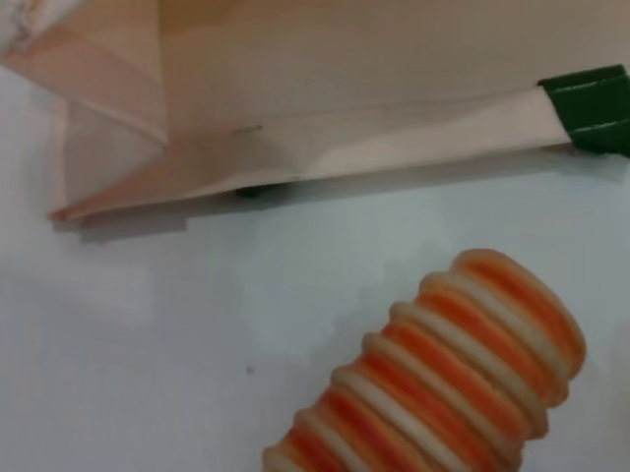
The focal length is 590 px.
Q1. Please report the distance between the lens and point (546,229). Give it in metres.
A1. Somewhere near 0.252 metres.

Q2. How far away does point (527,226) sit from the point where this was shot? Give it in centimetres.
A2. Depth: 25.2 centimetres.

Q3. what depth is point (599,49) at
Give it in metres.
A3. The camera is 0.283 metres from point (599,49).

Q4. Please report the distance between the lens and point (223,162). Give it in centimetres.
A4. Somewhere near 23.5 centimetres.

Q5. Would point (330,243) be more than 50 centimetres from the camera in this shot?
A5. no

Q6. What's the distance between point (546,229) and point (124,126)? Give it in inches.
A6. It comes to 6.8 inches.

